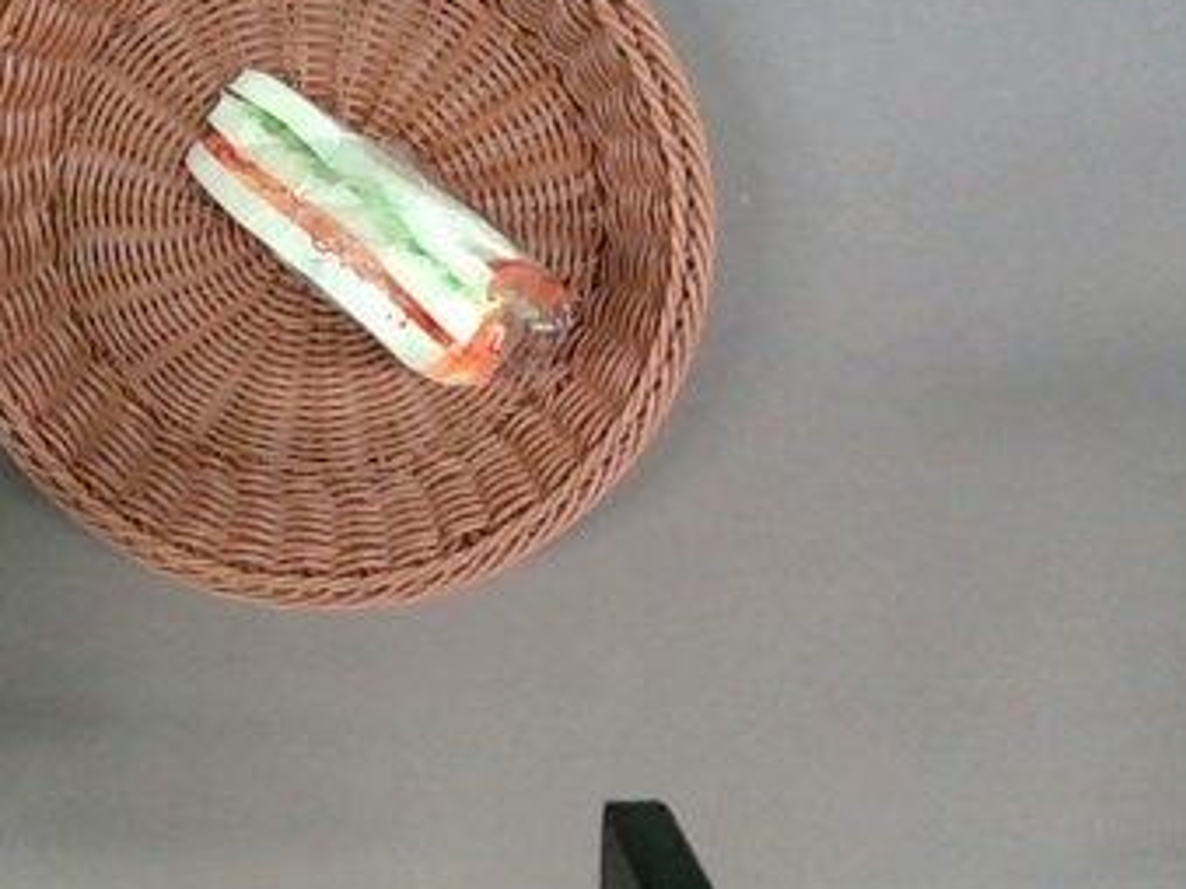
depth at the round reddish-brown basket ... 55.0cm
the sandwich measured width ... 5.3cm
